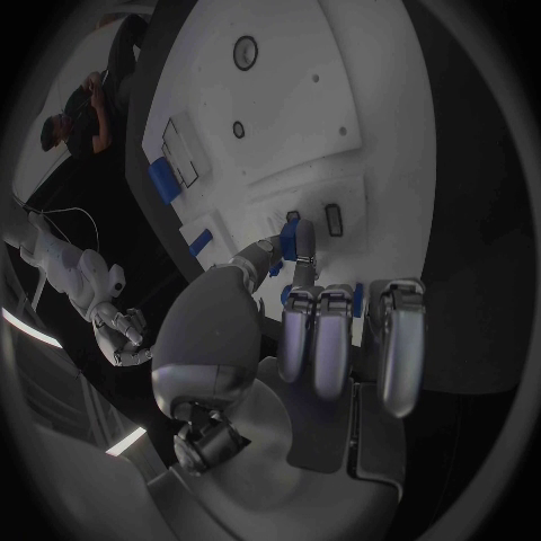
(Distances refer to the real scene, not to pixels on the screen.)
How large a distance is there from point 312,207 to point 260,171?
52mm

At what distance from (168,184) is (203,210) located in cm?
6.9

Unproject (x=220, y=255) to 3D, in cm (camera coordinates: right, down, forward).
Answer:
(-9.0, -2.2, 25.1)

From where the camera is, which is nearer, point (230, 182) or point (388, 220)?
point (388, 220)

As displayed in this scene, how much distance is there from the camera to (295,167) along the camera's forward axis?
113 millimetres

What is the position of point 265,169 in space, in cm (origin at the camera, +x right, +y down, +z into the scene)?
(-0.7, -7.0, 12.0)

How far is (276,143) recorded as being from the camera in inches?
3.95

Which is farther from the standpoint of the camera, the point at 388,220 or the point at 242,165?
the point at 242,165

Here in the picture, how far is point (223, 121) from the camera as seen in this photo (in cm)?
10.8

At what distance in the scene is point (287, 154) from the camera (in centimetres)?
10.2

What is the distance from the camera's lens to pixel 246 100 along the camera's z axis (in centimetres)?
8.8

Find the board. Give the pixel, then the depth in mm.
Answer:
(339, 125), 72 mm

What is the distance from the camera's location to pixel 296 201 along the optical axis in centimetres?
12.3

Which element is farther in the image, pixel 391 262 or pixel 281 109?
pixel 391 262

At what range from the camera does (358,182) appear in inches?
3.43

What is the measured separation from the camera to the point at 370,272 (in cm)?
13.2

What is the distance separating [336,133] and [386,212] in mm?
59

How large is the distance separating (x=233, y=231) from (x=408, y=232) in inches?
8.08
